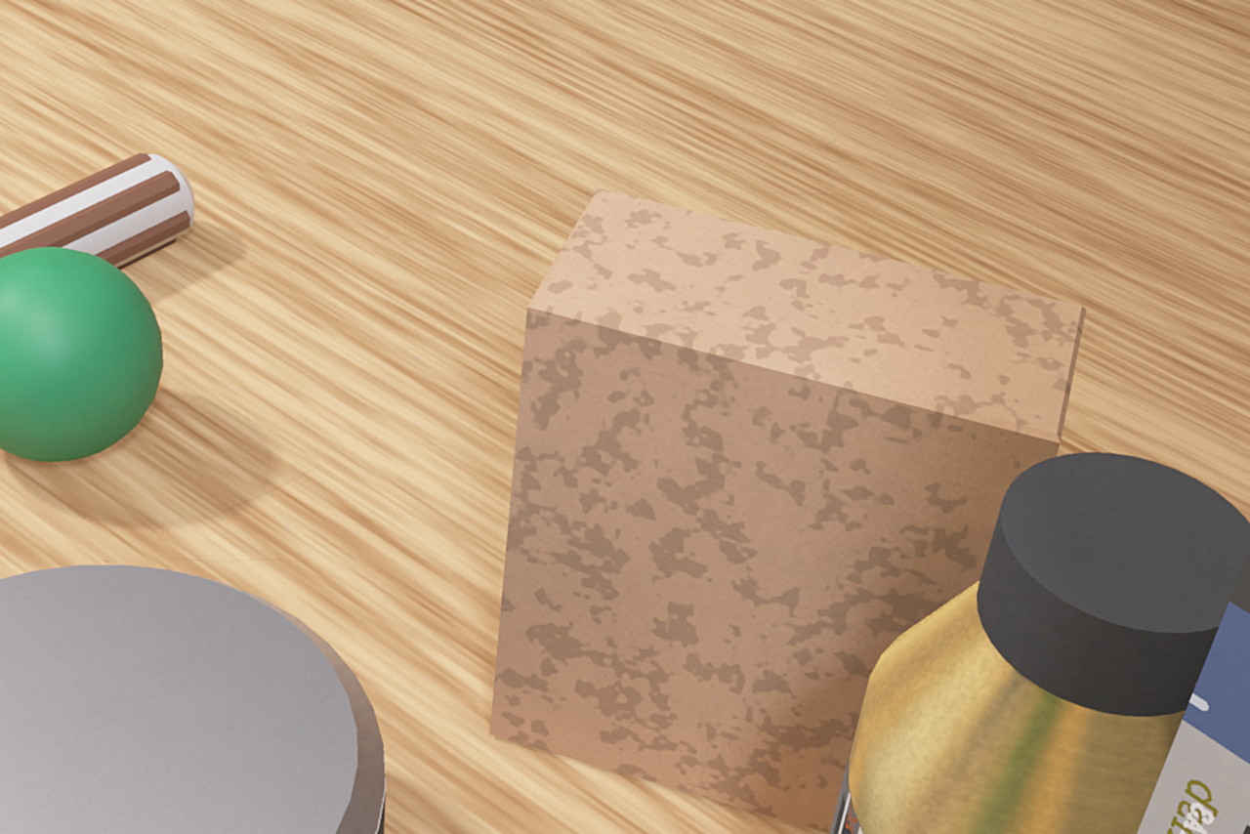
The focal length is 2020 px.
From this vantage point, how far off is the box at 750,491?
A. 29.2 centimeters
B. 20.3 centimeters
A.
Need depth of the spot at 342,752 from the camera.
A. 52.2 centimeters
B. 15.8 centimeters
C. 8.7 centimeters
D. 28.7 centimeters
D.
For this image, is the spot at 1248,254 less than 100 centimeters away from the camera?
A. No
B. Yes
B.
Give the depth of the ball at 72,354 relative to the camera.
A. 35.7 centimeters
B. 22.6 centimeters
A.
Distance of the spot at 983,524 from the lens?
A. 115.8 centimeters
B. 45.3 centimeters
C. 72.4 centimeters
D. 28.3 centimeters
D.
